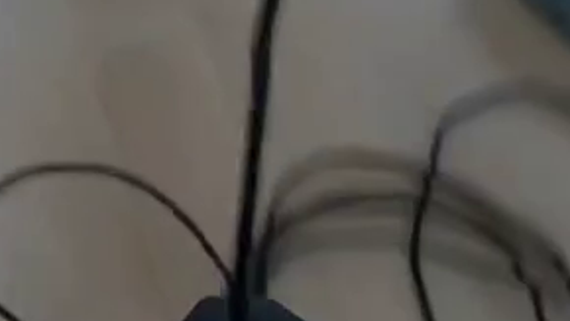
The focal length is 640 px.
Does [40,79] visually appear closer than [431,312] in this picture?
No

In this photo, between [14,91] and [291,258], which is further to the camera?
[14,91]

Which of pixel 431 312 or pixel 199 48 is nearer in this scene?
pixel 431 312

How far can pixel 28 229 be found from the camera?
0.641ft

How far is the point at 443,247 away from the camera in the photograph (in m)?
0.20

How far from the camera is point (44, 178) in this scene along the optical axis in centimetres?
20.7

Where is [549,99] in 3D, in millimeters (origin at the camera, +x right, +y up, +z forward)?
(88, 20, 236)

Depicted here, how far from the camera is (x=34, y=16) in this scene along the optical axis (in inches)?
9.80

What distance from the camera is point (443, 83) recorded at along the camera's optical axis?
0.782ft

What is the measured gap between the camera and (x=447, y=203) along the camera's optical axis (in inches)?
8.29

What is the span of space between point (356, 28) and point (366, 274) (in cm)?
10.1

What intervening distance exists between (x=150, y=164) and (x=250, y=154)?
3.4cm

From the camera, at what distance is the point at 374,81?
238mm

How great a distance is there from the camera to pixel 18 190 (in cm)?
20.4

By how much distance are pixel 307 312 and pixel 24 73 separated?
138mm

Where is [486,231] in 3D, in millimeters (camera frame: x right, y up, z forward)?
(60, -22, 206)

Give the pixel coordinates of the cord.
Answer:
[260,75]
